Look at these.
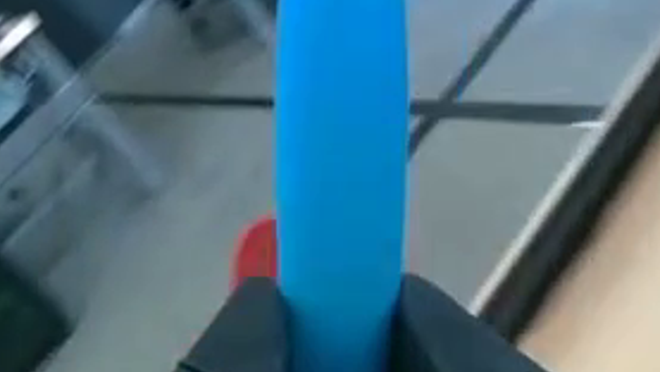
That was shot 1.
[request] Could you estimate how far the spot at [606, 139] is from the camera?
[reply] 1.6 ft
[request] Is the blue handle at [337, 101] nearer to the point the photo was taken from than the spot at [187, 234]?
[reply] yes
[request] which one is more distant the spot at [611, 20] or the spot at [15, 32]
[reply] the spot at [15, 32]
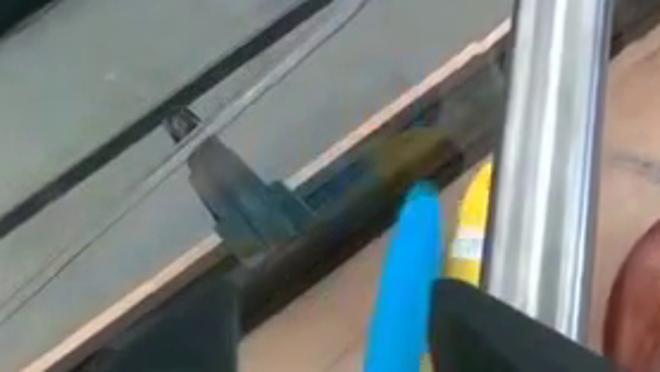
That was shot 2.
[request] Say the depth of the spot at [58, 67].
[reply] 7.4 ft
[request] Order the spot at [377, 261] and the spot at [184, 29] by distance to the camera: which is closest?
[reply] the spot at [377, 261]
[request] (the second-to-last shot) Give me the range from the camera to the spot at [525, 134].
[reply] 7.2 ft
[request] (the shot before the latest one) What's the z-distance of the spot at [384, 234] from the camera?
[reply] 0.3 ft
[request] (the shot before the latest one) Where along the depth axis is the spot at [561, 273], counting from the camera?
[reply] 1.5 ft
